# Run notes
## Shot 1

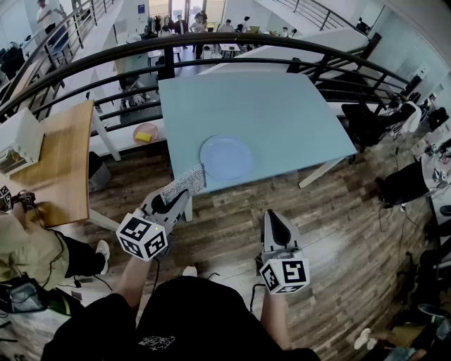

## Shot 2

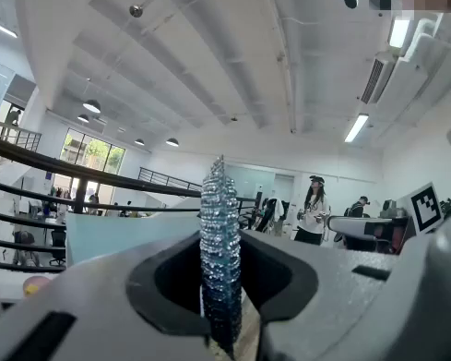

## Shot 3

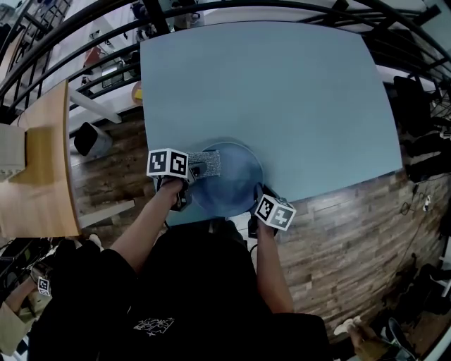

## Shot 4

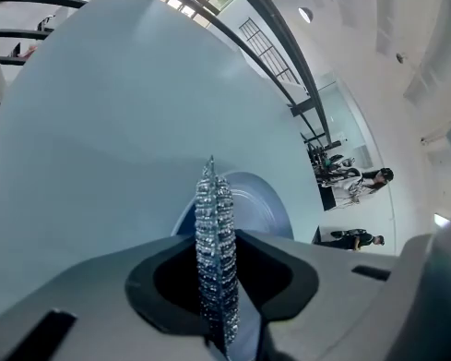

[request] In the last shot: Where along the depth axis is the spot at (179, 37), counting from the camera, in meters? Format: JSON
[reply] {"result_m": 0.21}
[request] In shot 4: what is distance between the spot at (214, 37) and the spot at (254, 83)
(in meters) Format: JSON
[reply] {"result_m": 0.24}
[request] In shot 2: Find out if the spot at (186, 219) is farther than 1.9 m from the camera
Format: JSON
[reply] {"result": false}
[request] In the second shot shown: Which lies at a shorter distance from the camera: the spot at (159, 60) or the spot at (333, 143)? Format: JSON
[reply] {"result": "spot at (159, 60)"}
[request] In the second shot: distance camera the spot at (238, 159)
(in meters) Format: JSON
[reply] {"result_m": 5.41}
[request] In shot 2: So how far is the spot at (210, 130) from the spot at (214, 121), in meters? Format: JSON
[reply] {"result_m": 0.45}
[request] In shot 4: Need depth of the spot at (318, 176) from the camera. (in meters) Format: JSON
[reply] {"result_m": 1.79}
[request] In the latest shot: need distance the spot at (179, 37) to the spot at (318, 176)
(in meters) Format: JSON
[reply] {"result_m": 2.14}
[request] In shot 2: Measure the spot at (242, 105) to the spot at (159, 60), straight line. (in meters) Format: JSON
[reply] {"result_m": 2.85}
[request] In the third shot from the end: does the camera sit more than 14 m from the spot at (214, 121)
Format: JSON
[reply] {"result": false}
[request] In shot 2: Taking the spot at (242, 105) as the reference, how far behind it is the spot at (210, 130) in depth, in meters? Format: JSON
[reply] {"result_m": 1.68}
